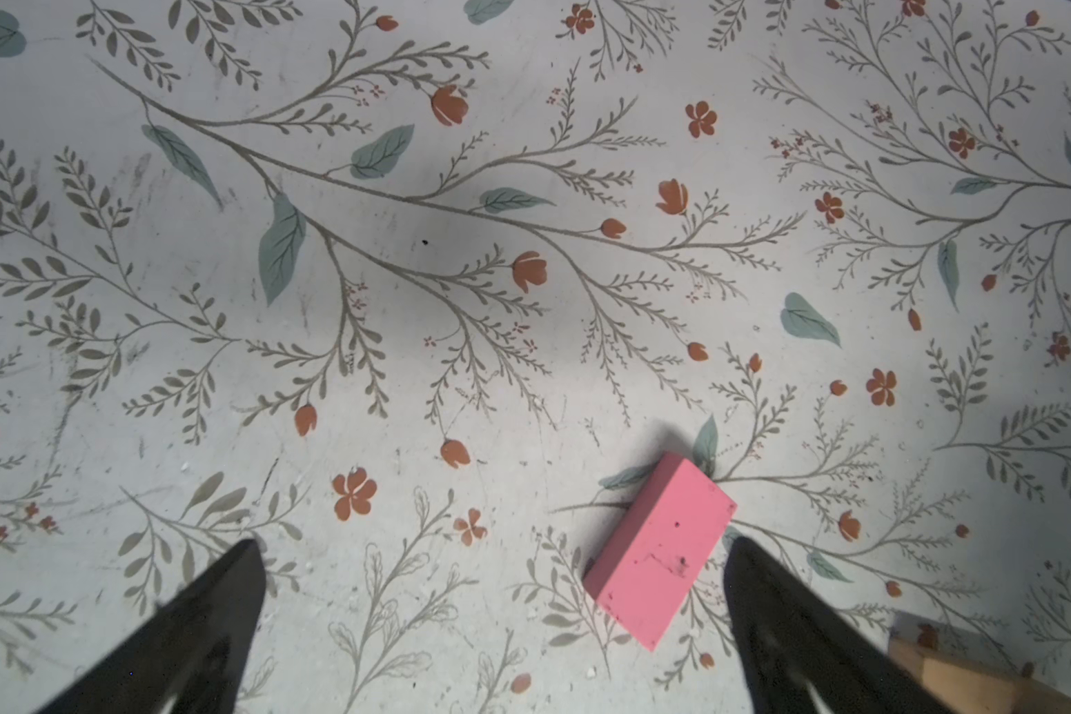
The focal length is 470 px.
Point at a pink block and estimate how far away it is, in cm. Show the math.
Position in the image: (646, 568)
Endpoints: (616, 618), (706, 477)
Span in pixels = sqrt((706 - 616)^2 + (618 - 477)^2) = 167 px
Actual span ≈ 5.9 cm
Depth = focal length * actual span / span in pixels = 470 * 5.9 / 167 = 16.6 cm
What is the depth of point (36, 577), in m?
0.154
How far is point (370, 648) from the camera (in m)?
0.167
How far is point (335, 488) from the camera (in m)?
0.173
